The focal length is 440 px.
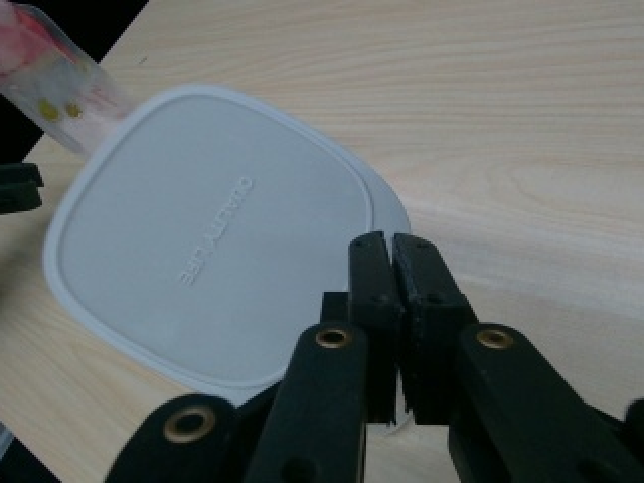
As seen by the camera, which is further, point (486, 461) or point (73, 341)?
point (73, 341)

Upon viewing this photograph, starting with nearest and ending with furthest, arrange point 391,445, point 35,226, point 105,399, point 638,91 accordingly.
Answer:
point 391,445
point 638,91
point 105,399
point 35,226

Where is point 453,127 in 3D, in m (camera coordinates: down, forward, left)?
(-0.072, 0.273, -0.084)

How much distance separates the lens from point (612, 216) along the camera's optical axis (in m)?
0.201

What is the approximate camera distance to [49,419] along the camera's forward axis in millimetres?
315

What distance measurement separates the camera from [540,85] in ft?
0.843

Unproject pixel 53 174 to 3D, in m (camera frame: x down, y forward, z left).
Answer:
(-0.076, 0.509, 0.301)

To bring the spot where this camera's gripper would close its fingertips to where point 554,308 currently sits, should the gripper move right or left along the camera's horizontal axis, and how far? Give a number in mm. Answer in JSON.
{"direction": "right", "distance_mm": 91}

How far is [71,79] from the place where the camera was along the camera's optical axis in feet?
0.798

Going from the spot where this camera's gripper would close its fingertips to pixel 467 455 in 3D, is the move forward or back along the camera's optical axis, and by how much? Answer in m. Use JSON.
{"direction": "back", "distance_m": 0.044}

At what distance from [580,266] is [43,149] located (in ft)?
1.962

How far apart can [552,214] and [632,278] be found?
0.048 meters

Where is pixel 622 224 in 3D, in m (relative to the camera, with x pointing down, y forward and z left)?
(-0.008, 0.197, -0.142)

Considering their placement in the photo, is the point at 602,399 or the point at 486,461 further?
the point at 602,399

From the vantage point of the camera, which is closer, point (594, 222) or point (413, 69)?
point (594, 222)

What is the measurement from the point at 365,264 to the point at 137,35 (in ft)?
2.098

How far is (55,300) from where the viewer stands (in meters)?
0.383

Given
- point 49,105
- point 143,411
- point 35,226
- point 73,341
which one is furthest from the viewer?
point 35,226

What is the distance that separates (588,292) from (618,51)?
0.505 ft

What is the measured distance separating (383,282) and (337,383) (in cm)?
2.7

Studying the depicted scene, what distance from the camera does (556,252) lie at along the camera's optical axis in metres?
0.205

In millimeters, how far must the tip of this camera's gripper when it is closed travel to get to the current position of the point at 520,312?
121

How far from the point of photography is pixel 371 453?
0.659 feet

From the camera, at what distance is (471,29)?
1.013 ft

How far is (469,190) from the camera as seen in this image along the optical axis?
245mm

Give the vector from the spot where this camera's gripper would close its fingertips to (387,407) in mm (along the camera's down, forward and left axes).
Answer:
(24, -32, 4)

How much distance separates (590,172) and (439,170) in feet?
0.267
